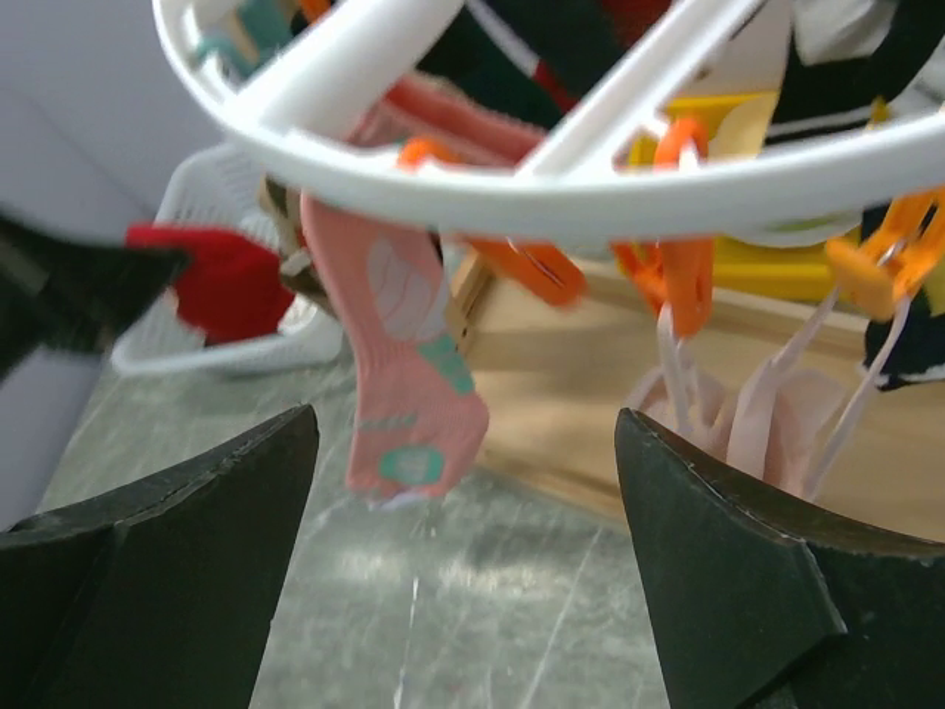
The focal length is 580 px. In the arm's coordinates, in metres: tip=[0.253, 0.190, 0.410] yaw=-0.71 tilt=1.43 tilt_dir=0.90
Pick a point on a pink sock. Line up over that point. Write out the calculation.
Pink sock: at (394, 377)
Where the gripper would land: (618, 617)
Offset right in the image ≈ -0.090 m
Offset up in the image ≈ 0.100 m
Image right, in the arm's axes = (cos(yaw), sin(yaw)) = (cos(-0.71), sin(-0.71)) = (0.758, -0.652)
Image up, in the arm's axes = (-sin(yaw), cos(yaw)) = (0.652, 0.758)
Move = offset right × image right + offset up × image up = -0.090 × (0.758, -0.652) + 0.100 × (0.652, 0.758) = (-0.003, 0.134) m
New position = tip + move = (0.253, 0.190) + (-0.003, 0.134) = (0.250, 0.324) m
Length of the move = √((-0.003)² + 0.134²) = 0.134 m
Already lined up (within 0.02 m)? 0.134 ≥ 0.02, so no
